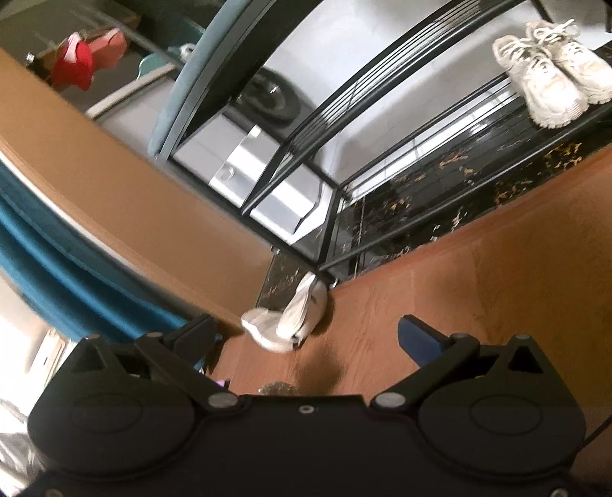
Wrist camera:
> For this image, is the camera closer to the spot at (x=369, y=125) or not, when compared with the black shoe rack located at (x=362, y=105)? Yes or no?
no
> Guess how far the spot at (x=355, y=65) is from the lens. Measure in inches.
55.6 inches
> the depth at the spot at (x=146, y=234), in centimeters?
73.5 centimeters
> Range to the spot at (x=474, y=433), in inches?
1.6 inches
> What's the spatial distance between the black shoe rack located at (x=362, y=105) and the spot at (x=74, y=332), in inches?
39.3 inches
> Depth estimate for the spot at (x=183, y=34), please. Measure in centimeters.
146.3 centimeters
